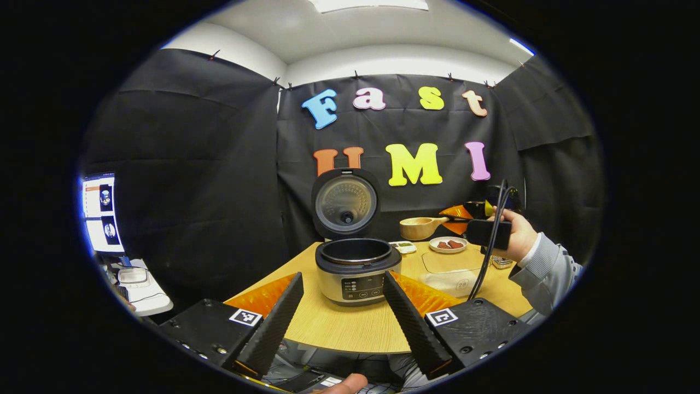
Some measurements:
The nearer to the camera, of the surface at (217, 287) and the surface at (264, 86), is the surface at (217, 287).
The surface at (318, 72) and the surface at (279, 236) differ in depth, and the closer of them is the surface at (279, 236).
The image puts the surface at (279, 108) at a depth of 110.1 centimeters.
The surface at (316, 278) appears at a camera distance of 51.9 centimeters.
